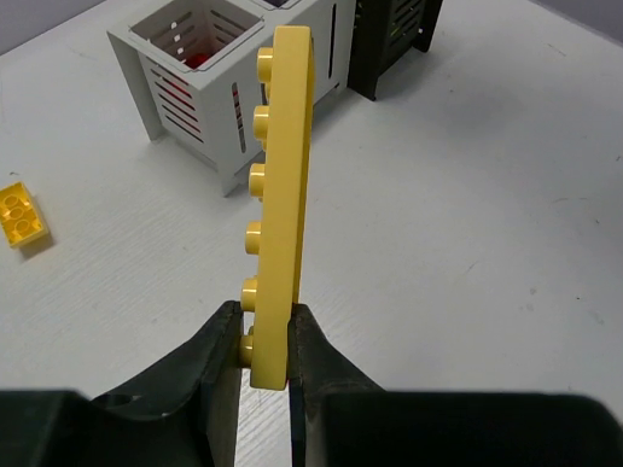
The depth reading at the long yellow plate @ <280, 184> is 127 mm.
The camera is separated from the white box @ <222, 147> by 398 mm.
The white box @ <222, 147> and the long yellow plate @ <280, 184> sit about 285 mm from each other.
